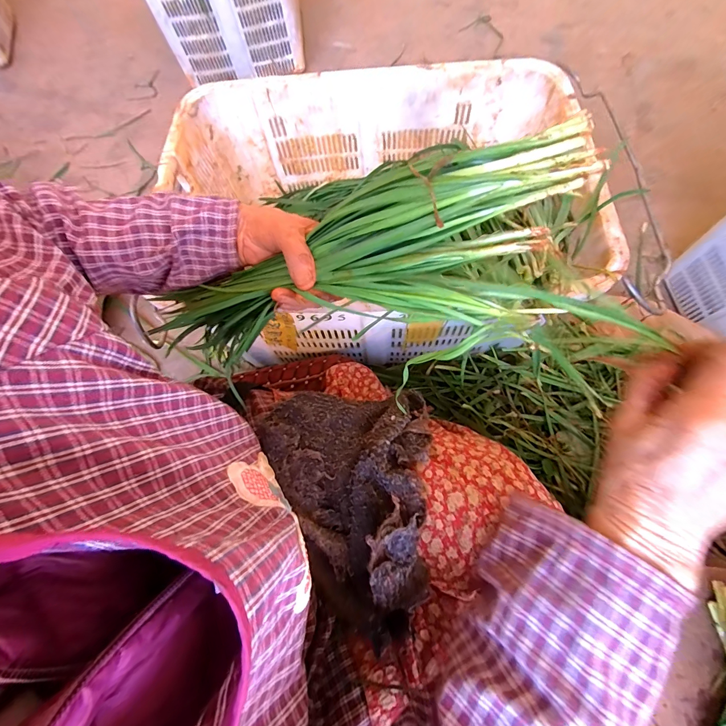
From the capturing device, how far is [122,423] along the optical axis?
18.3 cm

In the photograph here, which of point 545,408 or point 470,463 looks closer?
point 470,463

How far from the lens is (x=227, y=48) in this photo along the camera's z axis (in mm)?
1070

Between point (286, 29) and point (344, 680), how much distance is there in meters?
1.512

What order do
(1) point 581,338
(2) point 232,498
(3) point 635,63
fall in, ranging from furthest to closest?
(3) point 635,63, (1) point 581,338, (2) point 232,498

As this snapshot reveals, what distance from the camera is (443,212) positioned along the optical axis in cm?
22.5

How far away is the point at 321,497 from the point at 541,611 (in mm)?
196

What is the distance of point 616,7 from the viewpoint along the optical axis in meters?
1.336

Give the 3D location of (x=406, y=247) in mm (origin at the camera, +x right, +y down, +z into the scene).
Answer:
(32, -85, 251)

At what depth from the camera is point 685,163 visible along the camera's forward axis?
1001 mm

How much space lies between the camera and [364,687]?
0.306 metres

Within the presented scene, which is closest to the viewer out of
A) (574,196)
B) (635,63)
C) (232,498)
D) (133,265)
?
(232,498)

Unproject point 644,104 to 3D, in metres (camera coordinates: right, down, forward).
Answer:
(0.894, -0.822, 1.085)

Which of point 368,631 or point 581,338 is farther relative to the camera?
point 581,338

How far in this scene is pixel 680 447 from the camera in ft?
0.596

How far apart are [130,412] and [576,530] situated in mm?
272

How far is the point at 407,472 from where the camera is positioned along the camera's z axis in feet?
1.044

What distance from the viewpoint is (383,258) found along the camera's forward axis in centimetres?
25.8

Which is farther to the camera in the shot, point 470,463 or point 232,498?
point 470,463

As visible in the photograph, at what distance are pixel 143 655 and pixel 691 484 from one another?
26.5cm

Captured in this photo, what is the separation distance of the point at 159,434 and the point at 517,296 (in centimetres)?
26.1

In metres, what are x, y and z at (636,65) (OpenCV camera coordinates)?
(0.951, -1.034, 1.186)

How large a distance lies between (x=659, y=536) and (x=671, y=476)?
0.037m
